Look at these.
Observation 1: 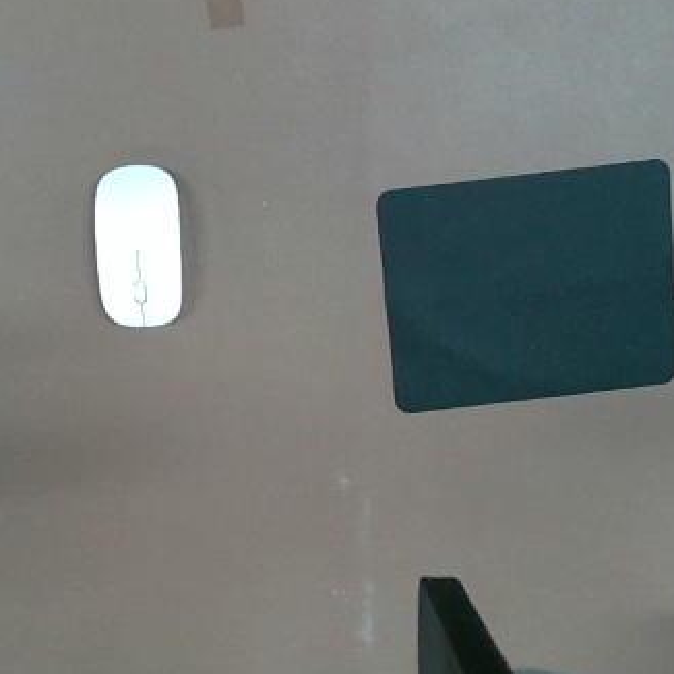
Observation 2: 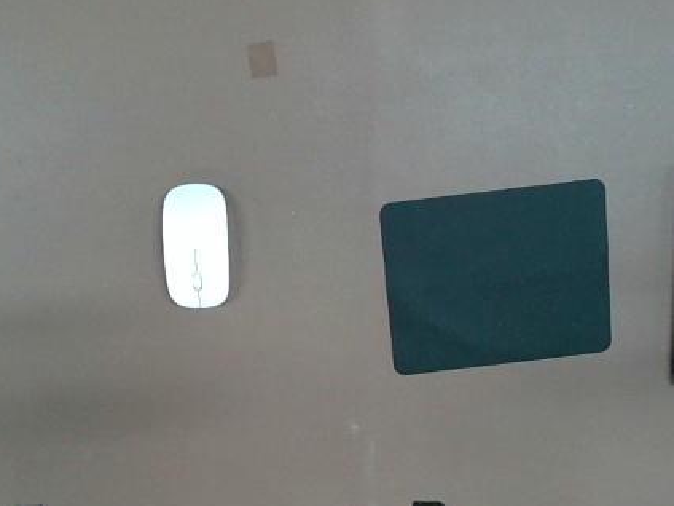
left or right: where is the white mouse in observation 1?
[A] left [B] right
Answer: [A] left
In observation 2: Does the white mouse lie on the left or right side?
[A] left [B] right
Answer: [A] left
